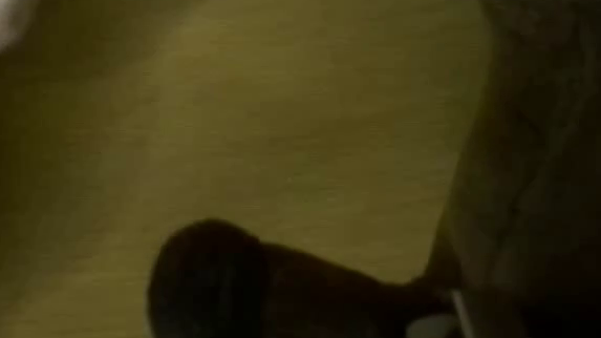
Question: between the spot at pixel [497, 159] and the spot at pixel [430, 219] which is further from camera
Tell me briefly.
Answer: The spot at pixel [430, 219] is deeper.

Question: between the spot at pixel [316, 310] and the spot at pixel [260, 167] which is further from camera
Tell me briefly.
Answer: The spot at pixel [260, 167] is deeper.

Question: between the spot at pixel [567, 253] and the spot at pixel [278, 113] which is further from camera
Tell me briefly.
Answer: The spot at pixel [278, 113] is deeper.

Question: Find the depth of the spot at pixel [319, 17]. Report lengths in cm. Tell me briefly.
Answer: The camera is 22.1 cm from the spot at pixel [319, 17].

